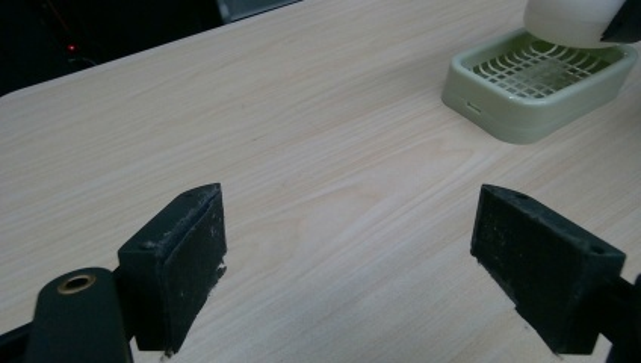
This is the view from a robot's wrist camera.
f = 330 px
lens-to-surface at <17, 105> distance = 351 millimetres
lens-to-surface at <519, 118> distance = 224 millimetres
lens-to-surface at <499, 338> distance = 155 millimetres
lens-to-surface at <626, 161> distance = 216 millimetres
